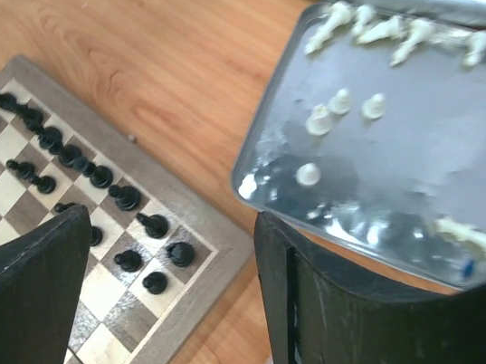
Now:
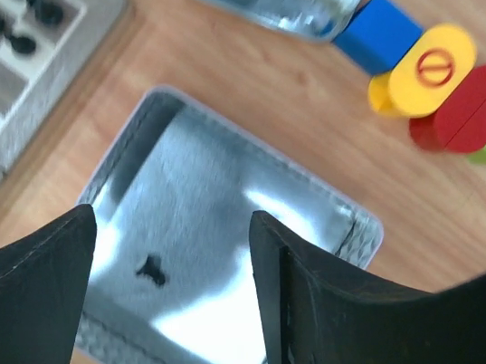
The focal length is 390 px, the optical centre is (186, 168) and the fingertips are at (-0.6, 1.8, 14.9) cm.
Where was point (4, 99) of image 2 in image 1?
[134, 333]
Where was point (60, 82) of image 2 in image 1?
[190, 318]
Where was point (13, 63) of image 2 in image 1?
[146, 300]
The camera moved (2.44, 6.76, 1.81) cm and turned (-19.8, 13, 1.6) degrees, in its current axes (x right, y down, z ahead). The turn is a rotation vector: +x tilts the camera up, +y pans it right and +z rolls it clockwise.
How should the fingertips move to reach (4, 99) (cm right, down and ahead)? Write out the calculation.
Same point in image 1: (134, 333)
Lens distortion: small
Without the rotation = (134, 333) rotated by (19.8, -13, -1.6) degrees = (50, 196)
Disparity in y = 196 - 99 = 97 px
Pixels from centre = 196 - 168 = 28 px
Depth = (focal length · move down - pixels from centre · move ahead) / disparity = (390 · 6.76 - 28 · 1.81) / 97 = (2636.4 - 50.68) / 97 = 2585.72 / 97 = 26.7 cm
Right of the camera = (x - centre x) · depth / focal length = (4 - 186) · 26.7 / 390 = -12.5 cm
Down from the camera = (y - centre y) · depth / focal length = (99 - 168) · 26.7 / 390 = -4.7 cm
Offset = (right, down, depth) - fingertips = (-12.5, -4.7, 26.7) - (-0.6, 1.8, 14.9) = (-11.9, -6.5, 11.8) cm
Between the fingers? no
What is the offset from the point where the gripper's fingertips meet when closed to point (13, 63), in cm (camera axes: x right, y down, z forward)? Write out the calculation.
Same point in image 1: (146, 300)
Lens distortion: small
Without the rotation = (146, 300) rotated by (19.8, -13, -1.6) degrees = (59, 165)
Disparity in y = 165 - 63 = 102 px
Pixels from centre = 165 - 168 = -3 px
Depth = (focal length · move down - pixels from centre · move ahead) / disparity = (390 · 6.76 - (-3) · 1.81) / 102 = (2636.4 - (-5.43)) / 102 = 2641.83 / 102 = 25.9 cm
Right of the camera = (x - centre x) · depth / focal length = (13 - 186) · 25.9 / 390 = -11.5 cm
Down from the camera = (y - centre y) · depth / focal length = (63 - 168) · 25.9 / 390 = -7.0 cm
Offset = (right, down, depth) - fingertips = (-11.5, -7.0, 25.9) - (-0.6, 1.8, 14.9) = (-10.9, -8.8, 11.0) cm
Between the fingers? no
